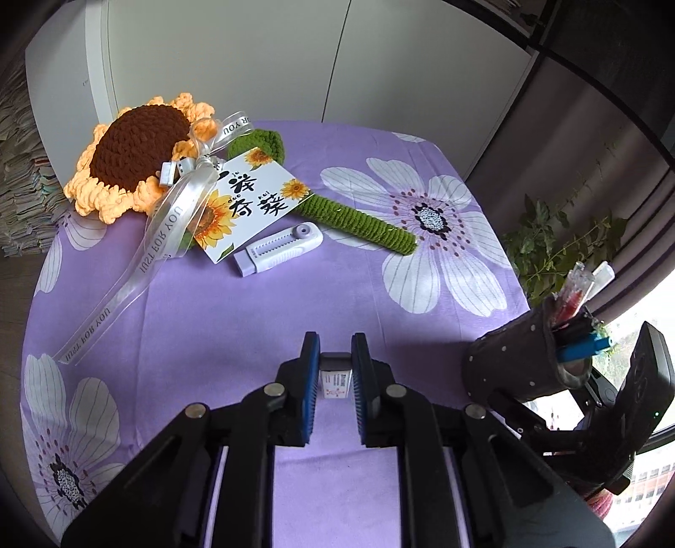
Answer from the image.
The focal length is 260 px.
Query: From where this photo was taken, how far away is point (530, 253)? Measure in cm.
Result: 45.1
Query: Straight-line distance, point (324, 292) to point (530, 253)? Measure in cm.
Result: 49.5
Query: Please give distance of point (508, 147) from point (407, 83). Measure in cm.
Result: 42.0
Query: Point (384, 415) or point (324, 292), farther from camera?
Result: point (324, 292)
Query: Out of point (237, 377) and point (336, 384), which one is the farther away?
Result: point (237, 377)
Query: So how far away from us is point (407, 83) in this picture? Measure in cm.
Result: 48.0
